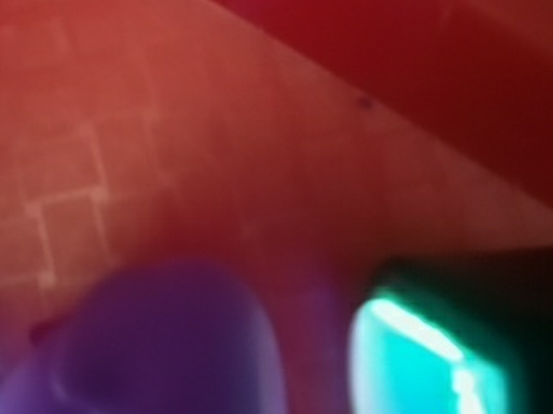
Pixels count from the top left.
[request] Estimate the distance between the camera and the spot at pixel [97, 66]. In centimetres, please. Round it.
[reply] The distance between the lens and the spot at pixel [97, 66] is 7 cm.
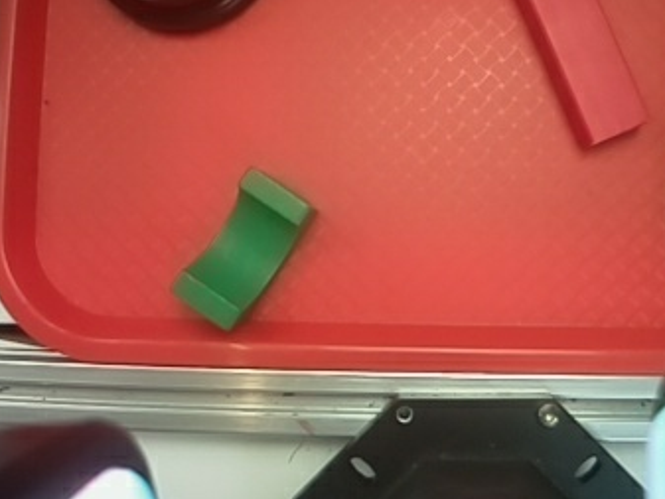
[request] Estimate the distance between the camera and the spot at pixel [521, 332]. In centimetres, please. Round it.
[reply] The distance between the lens and the spot at pixel [521, 332] is 29 cm.
